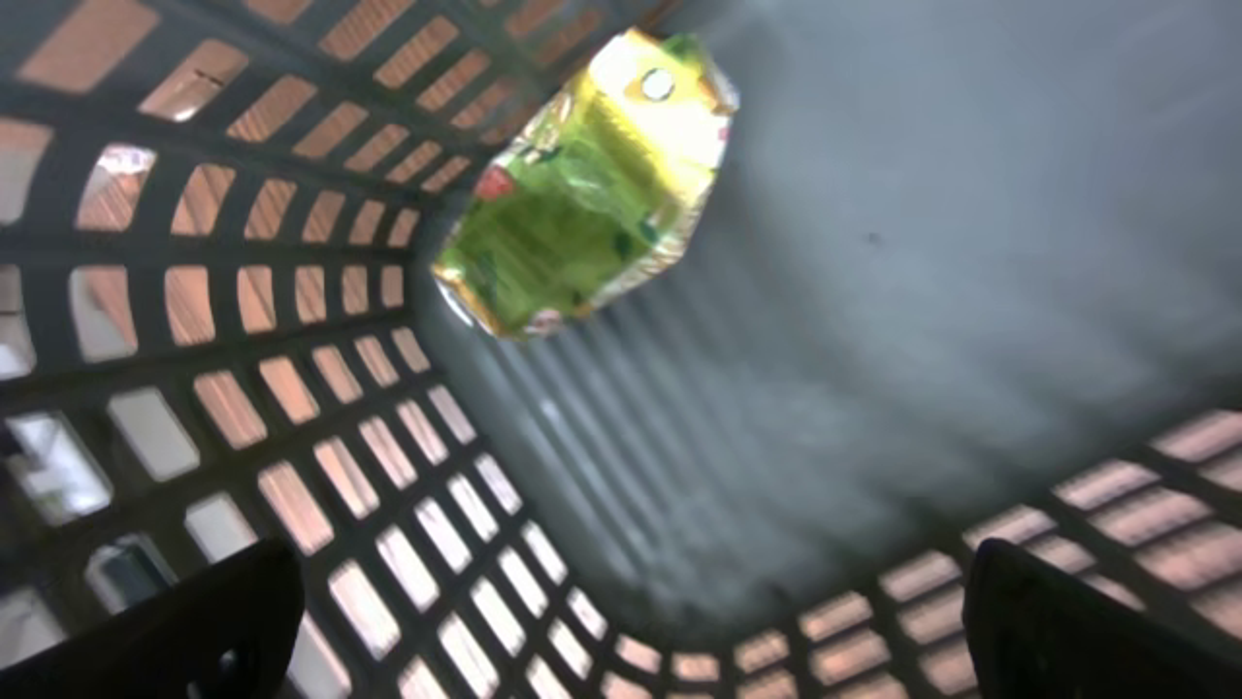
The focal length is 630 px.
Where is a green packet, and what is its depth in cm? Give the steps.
Pixel: (575, 226)
Opposite edges: (475, 319), (720, 73)
Apparent size = √((720 - 475)² + (319 - 73)²) = 347 px
True size ≈ 12.0 cm
Distance from the camera = focal length × true size / apparent size = 630 × 12.0 / 347 = 21.8 cm
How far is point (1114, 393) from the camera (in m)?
0.244
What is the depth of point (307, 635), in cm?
16.5
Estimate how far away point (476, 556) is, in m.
0.237
